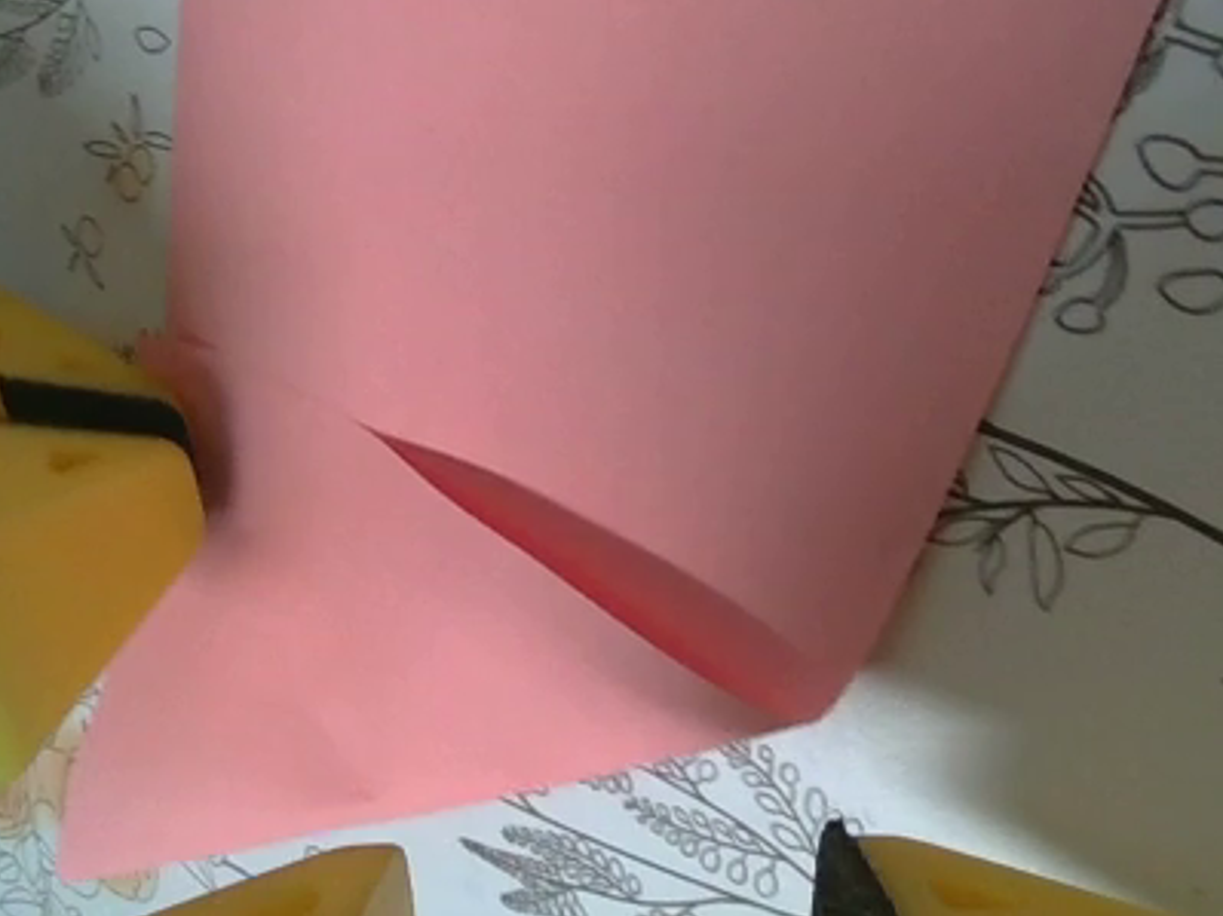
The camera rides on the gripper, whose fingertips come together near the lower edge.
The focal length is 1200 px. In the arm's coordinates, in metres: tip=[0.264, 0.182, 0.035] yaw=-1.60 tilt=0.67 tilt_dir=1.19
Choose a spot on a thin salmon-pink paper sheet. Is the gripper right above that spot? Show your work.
Thin salmon-pink paper sheet: at (651, 68)
Where the gripper would land: (780, 763)
Gap right in the picture ≈ -0.012 m
Gap up in the picture ≈ 0.064 m
Picture right, in the arm's axes = (cos(yaw), sin(yaw)) = (cos(-1.60), sin(-1.60)) = (-0.029, -1.000)
Picture up, in the arm's axes = (-sin(yaw), cos(yaw)) = (1.000, -0.029)
Move = gap right × picture right + gap up × picture up = -0.012 × (-0.029, -1.000) + 0.064 × (1.000, -0.029) = (0.064, 0.010) m
Goal = tip + move = (0.264, 0.182) + (0.064, 0.010) = (0.328, 0.192) m
Distance to move = √(0.064² + 0.010²) = 0.065 m
Lined up (within 0.02 m)? 0.065 ≥ 0.02, so no
